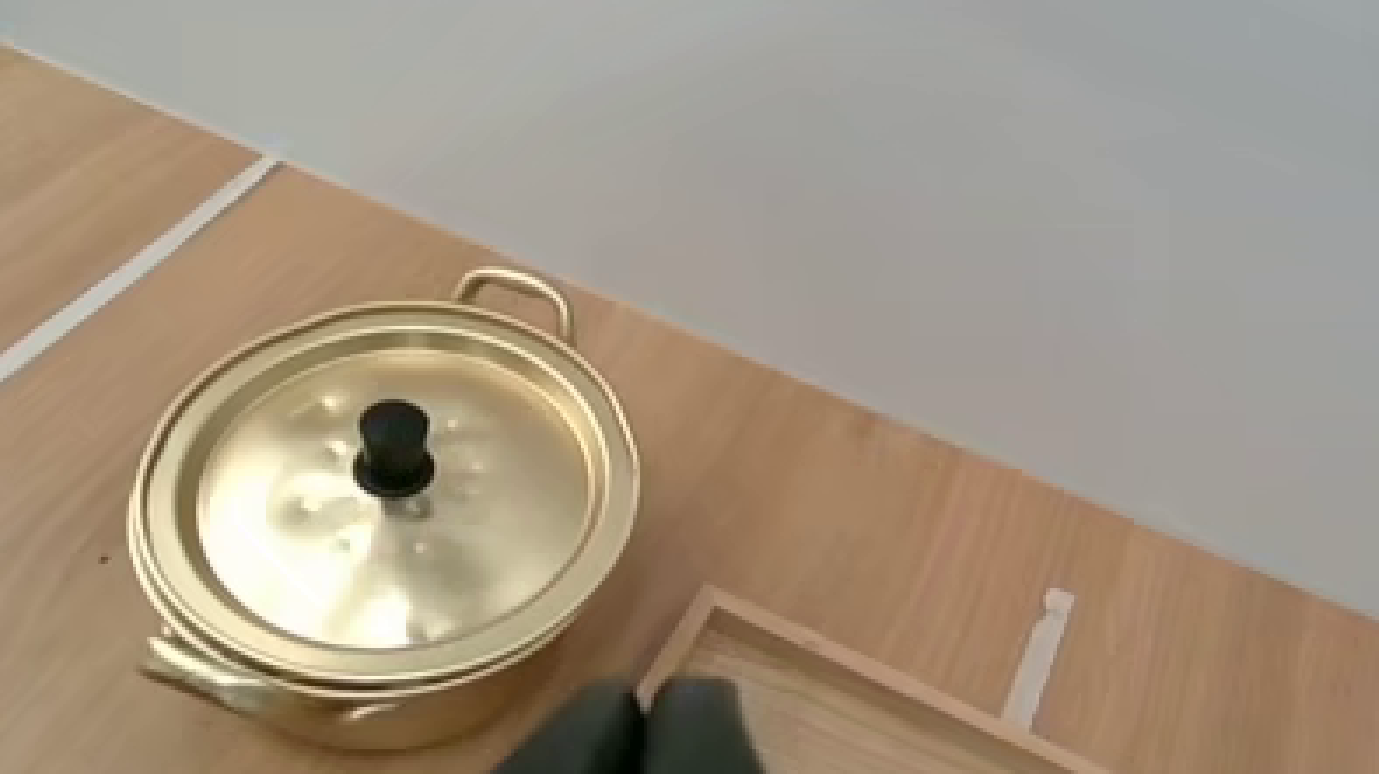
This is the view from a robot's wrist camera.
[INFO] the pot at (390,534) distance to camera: 45.1cm.
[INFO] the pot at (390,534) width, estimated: 16.6cm.
